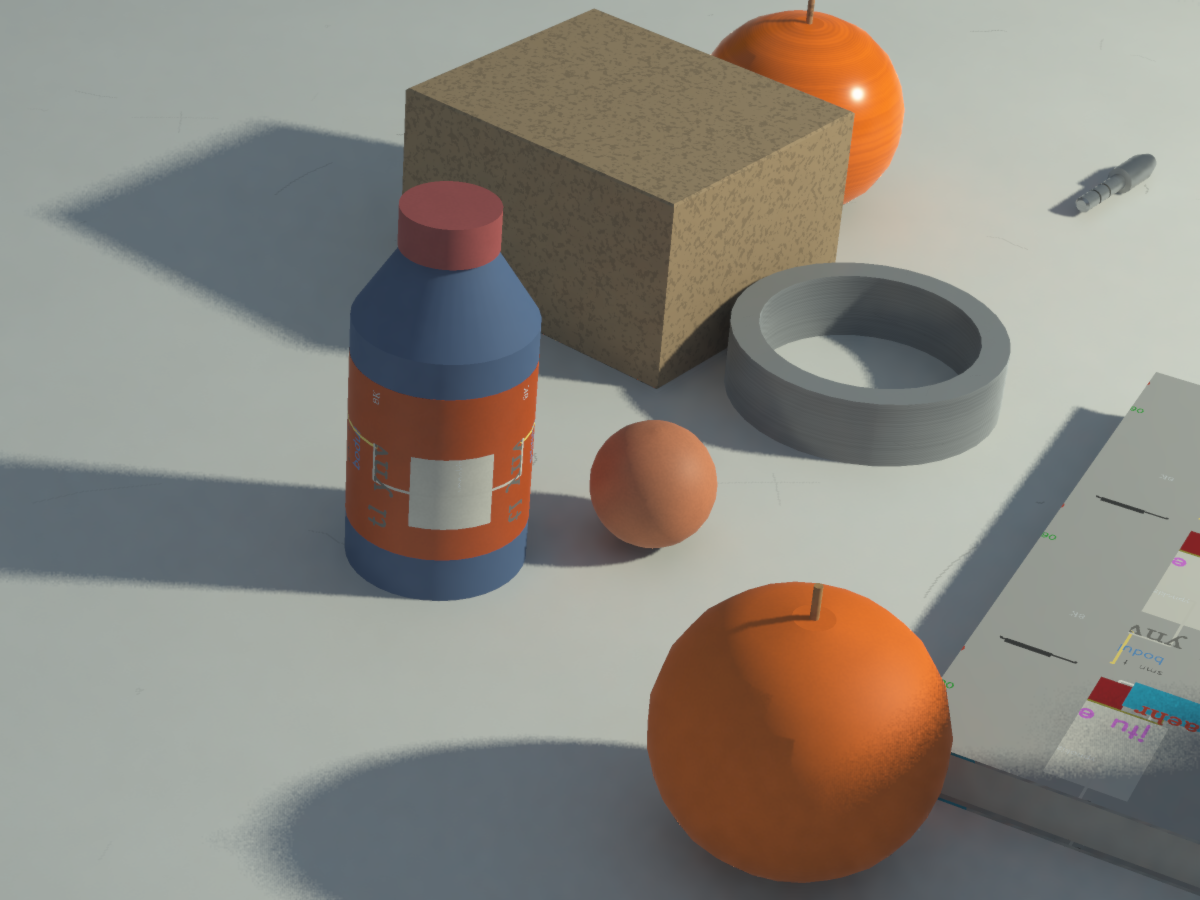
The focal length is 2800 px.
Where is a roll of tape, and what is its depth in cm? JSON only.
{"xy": [864, 412], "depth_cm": 91.4}
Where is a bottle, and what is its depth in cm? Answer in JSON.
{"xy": [441, 404], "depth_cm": 80.6}
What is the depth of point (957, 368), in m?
0.978
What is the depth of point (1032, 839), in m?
0.769
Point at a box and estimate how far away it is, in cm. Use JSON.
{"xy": [635, 182], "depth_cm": 92.9}
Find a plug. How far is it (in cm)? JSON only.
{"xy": [1119, 181], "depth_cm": 109.7}
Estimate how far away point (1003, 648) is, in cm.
81.3
